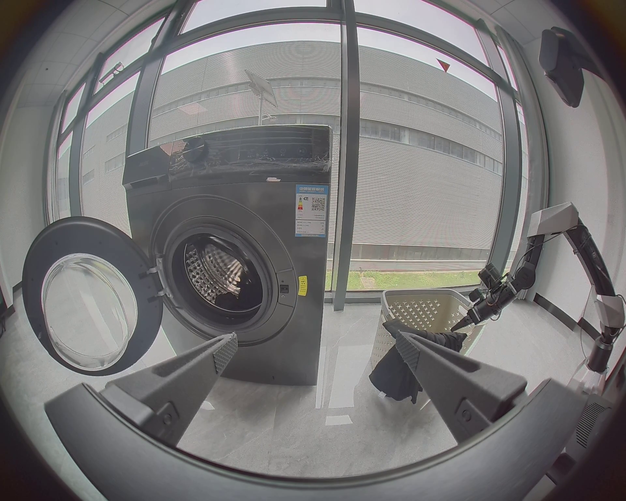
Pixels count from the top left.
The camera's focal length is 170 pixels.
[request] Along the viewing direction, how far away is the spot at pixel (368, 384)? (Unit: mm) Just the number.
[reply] 563
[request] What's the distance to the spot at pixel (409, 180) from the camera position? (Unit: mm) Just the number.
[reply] 926
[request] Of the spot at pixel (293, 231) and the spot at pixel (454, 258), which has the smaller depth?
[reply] spot at pixel (293, 231)
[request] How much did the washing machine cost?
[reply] Can't tell from the photo.
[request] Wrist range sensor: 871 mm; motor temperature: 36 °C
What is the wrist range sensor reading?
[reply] The wrist range sensor reads 871 mm.
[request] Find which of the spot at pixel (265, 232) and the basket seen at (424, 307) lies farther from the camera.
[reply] basket seen at (424, 307)
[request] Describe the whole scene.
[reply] A dark front-loading washing machine with its round door open stands on a shiny floor in front of tall windows. To its right, a robot arm reaches toward a light-coloured laundry basket with dark fabric draped over its edge. The camera's own gripper jaws are in the foreground, and a large building can be seen outside.
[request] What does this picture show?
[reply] It shows a robot gripper's view of an open washing machine and a laundry basket with dark cloth, with another robot arm nearby and big windows behind.
